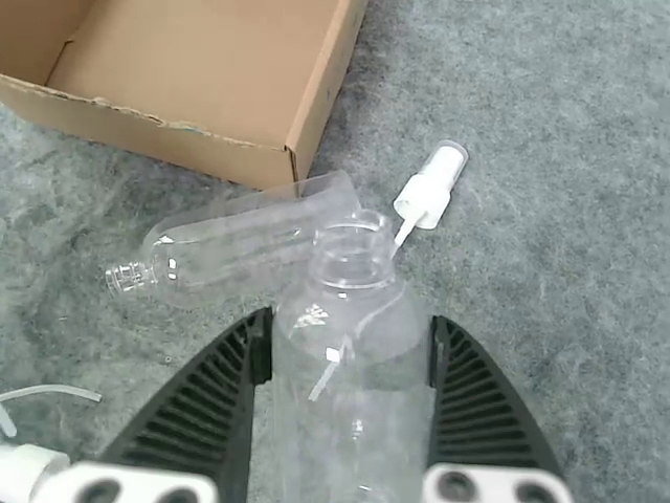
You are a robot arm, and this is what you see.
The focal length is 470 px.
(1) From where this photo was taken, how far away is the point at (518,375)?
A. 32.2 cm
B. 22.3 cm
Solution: B.
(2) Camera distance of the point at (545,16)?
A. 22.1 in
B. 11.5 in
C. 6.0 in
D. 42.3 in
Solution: B.
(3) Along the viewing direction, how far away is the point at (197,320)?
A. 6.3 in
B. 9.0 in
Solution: B.
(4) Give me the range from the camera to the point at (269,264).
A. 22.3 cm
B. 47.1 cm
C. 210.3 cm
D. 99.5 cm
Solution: A.
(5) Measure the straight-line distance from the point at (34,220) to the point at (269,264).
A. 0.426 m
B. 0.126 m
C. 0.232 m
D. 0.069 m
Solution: B.
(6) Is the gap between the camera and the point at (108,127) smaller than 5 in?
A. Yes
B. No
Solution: B.
